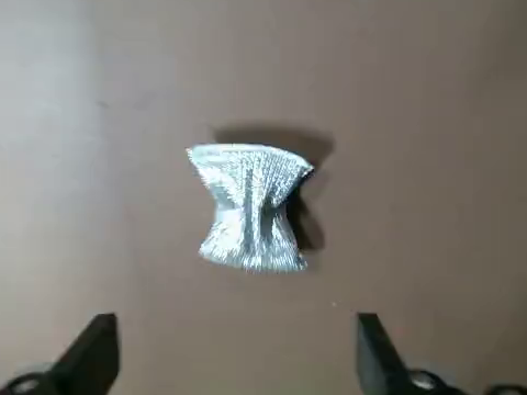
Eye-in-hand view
Forward gap along the approach axis between gripper tips and the cloth located at (x=250, y=203)?
Answer:
~15cm
